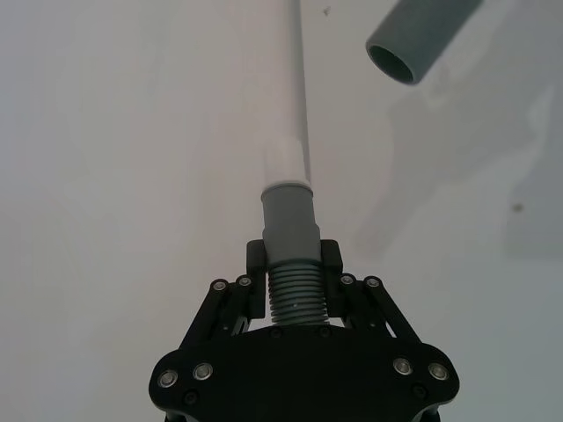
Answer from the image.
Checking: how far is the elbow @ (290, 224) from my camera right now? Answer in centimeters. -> From the viewpoint of this photo, the elbow @ (290, 224) is 15.7 cm away.
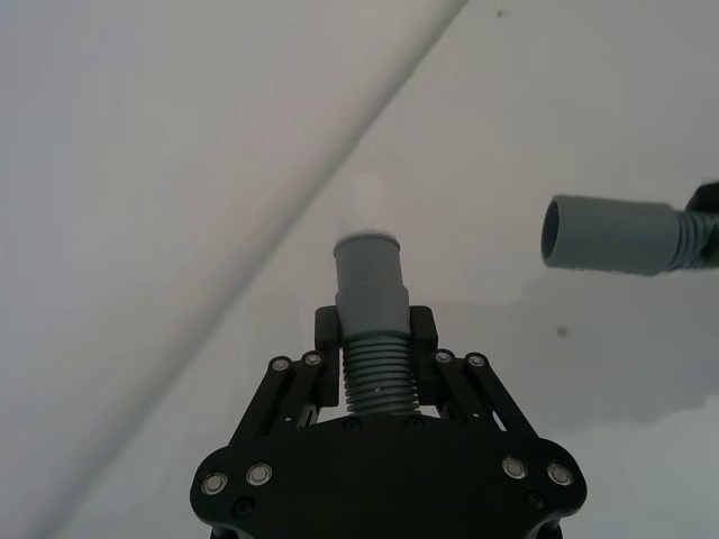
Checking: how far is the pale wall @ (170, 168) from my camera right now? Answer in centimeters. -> From the viewpoint of this photo, the pale wall @ (170, 168) is 25.9 cm away.
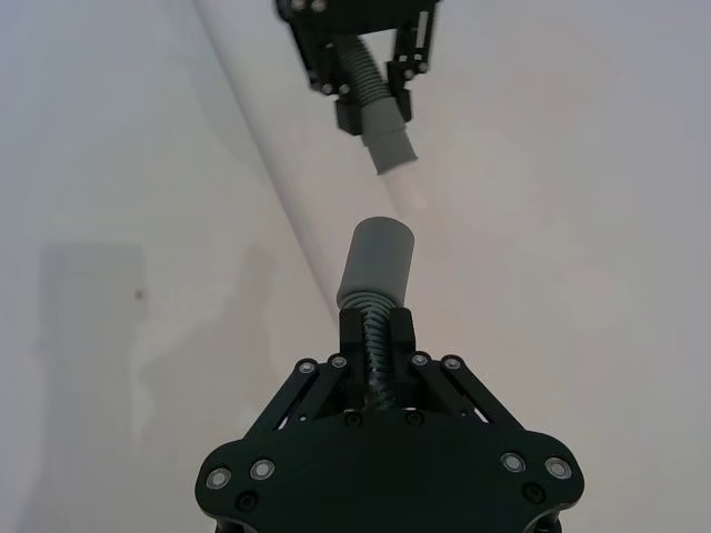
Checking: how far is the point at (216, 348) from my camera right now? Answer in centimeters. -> From the viewpoint of this photo, the point at (216, 348) is 28.0 cm away.
